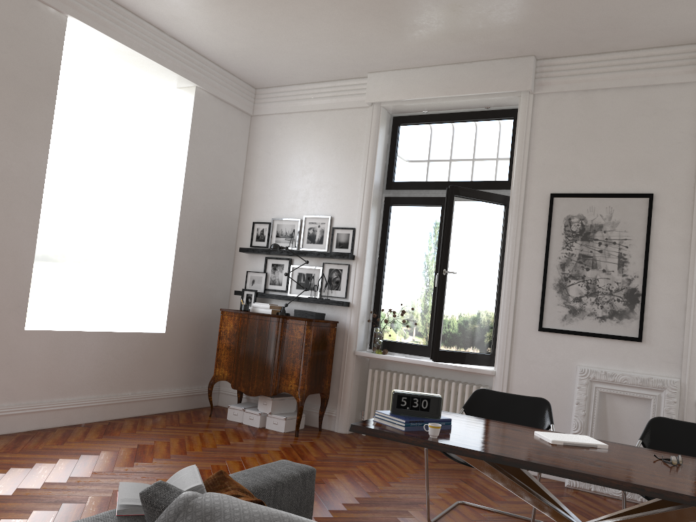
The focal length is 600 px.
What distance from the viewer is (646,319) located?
5294 millimetres

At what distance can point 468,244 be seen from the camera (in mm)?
6041

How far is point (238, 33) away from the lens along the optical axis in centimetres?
609

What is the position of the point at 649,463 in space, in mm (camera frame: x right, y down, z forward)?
(1480, 931, 2958)

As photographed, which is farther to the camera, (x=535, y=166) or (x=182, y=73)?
(x=182, y=73)

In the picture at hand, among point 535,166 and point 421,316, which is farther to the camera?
point 421,316

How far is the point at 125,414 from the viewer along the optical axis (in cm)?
617

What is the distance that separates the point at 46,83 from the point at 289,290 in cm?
324

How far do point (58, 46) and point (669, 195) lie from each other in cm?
552

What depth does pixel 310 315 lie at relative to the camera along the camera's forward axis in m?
6.51

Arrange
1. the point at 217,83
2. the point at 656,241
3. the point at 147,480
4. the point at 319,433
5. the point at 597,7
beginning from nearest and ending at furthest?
the point at 147,480
the point at 597,7
the point at 656,241
the point at 319,433
the point at 217,83

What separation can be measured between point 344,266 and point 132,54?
3.08 metres

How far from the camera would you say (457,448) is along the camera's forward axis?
2877 mm

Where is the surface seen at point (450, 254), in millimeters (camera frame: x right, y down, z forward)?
(1013, -194, 5970)

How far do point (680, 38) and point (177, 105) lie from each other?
511 cm

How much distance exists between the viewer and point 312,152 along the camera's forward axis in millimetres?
7145

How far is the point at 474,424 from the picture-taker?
3560 mm

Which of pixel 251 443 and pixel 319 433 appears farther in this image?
pixel 319 433

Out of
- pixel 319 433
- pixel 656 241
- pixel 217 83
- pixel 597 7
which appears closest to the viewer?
pixel 597 7

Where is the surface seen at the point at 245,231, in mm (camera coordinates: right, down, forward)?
(-1273, -532, 7499)

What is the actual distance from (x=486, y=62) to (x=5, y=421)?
5535mm

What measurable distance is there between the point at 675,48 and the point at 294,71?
3.86 metres

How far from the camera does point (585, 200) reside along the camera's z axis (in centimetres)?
563
